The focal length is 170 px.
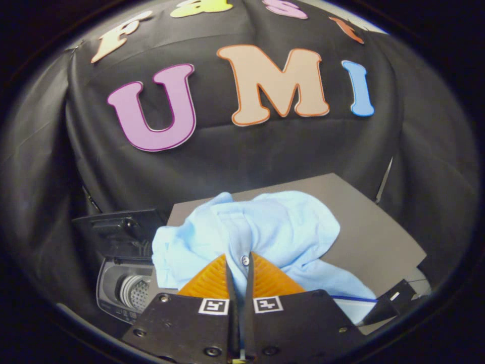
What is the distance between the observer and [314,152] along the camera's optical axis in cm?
54.6

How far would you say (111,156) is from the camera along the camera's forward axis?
1.501 ft

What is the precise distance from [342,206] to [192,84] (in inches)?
19.62

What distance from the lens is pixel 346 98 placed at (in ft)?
1.48

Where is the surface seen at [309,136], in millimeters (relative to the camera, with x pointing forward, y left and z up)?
(510, -228, 180)

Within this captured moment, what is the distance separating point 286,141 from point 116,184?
2.126 feet

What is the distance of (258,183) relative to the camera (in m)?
0.59

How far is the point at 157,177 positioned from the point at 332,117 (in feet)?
2.20

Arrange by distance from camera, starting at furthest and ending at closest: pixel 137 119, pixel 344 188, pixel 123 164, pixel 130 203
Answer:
1. pixel 130 203
2. pixel 123 164
3. pixel 137 119
4. pixel 344 188

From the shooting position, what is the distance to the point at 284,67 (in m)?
0.37

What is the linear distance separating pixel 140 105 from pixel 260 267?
0.55 m

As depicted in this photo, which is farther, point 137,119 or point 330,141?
point 330,141

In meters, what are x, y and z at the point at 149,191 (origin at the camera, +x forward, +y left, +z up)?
(0.555, 0.347, -0.039)

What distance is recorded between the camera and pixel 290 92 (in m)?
0.42

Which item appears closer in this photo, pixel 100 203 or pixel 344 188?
pixel 344 188

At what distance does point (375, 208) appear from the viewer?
23.4cm

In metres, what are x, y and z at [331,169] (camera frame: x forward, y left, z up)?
(0.598, -0.358, 0.060)

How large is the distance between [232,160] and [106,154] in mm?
476

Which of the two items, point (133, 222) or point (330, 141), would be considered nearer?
point (133, 222)

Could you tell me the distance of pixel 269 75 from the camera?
38.0cm

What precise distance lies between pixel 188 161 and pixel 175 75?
0.32 meters

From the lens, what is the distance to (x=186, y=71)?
0.34 m

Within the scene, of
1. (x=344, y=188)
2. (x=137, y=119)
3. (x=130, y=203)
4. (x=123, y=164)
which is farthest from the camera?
(x=130, y=203)
